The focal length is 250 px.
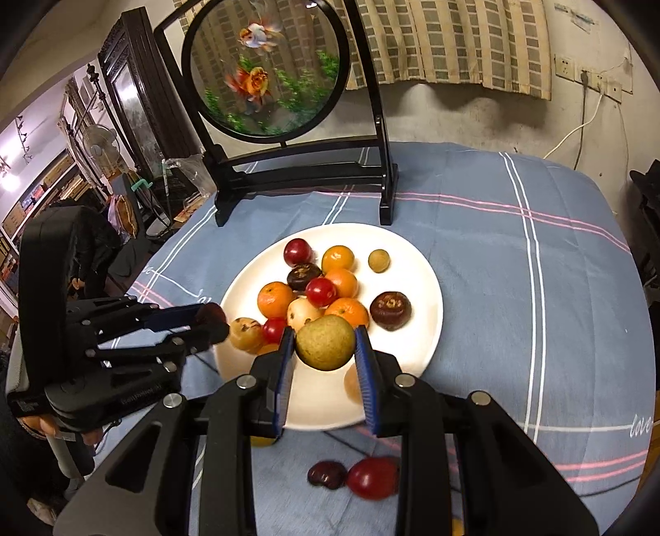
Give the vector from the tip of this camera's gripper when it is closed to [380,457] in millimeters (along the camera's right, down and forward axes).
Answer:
(42, 114, 29)

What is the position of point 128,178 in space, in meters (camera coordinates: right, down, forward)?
(-1.503, -0.693, 1.394)

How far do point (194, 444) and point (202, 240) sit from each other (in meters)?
0.470

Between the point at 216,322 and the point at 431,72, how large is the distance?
34.97 inches

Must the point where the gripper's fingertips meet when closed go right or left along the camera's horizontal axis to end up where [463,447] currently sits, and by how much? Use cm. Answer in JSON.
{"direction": "right", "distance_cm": 4.3}

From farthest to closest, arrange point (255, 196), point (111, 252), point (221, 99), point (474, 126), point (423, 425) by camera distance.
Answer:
point (111, 252) > point (474, 126) > point (255, 196) > point (221, 99) > point (423, 425)

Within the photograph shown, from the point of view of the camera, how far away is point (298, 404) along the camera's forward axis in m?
0.219

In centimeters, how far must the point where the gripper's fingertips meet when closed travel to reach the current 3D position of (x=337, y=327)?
1.9

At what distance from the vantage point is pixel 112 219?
4.844ft

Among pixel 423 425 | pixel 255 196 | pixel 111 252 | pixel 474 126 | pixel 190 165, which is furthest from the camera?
pixel 111 252

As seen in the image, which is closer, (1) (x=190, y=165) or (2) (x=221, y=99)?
(2) (x=221, y=99)

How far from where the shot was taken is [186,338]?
146 millimetres

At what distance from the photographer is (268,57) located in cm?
26.9

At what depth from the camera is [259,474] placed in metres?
0.183

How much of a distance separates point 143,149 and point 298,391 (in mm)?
1865

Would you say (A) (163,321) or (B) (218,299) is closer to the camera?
(A) (163,321)

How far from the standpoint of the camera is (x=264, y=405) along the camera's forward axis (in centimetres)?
7.2

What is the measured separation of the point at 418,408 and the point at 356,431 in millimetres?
168

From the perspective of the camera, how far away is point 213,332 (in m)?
0.170

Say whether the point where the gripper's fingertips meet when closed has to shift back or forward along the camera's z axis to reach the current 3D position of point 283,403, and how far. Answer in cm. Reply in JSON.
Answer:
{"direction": "back", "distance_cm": 5.0}

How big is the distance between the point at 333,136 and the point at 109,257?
1767 mm

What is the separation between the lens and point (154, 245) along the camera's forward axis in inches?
66.55

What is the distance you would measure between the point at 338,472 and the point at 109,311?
0.224 metres

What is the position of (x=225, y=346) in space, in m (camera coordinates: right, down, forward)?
(-0.117, 0.088, 0.265)

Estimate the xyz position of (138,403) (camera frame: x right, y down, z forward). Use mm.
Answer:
(-92, 65, 85)

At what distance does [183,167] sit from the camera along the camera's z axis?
963 millimetres
